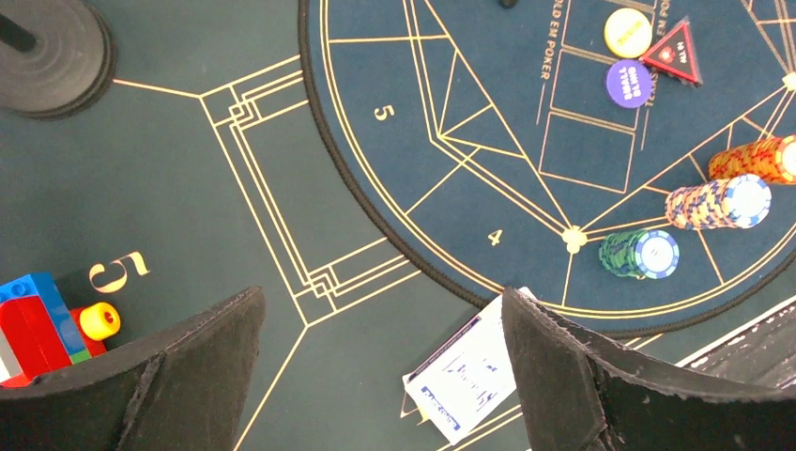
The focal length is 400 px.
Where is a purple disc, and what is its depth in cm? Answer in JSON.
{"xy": [628, 79], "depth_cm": 38.5}
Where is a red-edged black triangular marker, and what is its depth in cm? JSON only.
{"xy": [670, 55], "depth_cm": 38.8}
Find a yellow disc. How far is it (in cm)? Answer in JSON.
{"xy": [628, 27], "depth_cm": 38.8}
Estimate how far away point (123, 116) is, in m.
0.335
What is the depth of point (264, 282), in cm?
34.3
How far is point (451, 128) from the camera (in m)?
0.365
